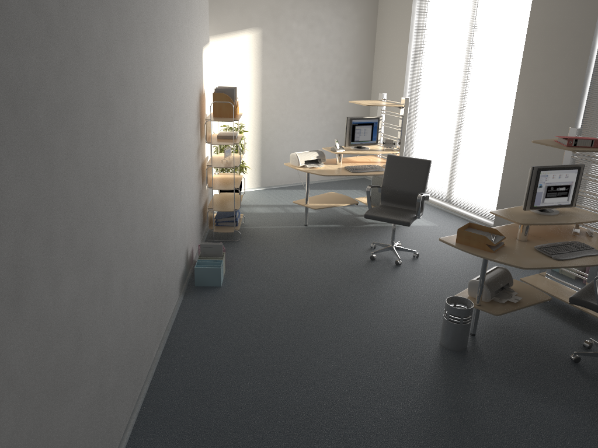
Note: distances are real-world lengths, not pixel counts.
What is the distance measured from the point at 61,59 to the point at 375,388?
273cm

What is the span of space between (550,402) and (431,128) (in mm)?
4709

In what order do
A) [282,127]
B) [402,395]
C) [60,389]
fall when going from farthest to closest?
[282,127] → [402,395] → [60,389]

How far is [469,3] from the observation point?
665 centimetres

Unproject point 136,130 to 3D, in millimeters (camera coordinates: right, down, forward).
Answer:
(-986, -571, 3152)

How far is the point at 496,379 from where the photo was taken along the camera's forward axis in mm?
3668

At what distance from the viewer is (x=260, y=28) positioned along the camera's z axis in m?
7.19

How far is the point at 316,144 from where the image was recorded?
8.21 m

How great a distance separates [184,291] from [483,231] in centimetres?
265

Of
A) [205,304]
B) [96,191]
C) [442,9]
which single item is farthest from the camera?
[442,9]

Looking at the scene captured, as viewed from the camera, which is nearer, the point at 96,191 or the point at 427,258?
the point at 96,191

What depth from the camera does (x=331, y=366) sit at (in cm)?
375

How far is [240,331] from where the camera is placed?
13.6 feet

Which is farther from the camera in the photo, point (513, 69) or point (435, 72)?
point (435, 72)

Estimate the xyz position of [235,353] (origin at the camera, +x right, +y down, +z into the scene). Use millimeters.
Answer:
(-473, 965, 3865)

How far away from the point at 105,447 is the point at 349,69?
669 centimetres

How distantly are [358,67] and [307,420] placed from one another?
6209 millimetres

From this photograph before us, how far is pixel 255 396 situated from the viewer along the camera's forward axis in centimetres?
341

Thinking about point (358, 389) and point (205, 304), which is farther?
point (205, 304)

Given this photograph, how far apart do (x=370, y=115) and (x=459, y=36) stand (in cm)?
211

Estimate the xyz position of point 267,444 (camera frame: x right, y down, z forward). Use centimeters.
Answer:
(-19, 128, 302)

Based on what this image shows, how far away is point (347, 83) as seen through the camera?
813cm

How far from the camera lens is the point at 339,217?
6.86 meters
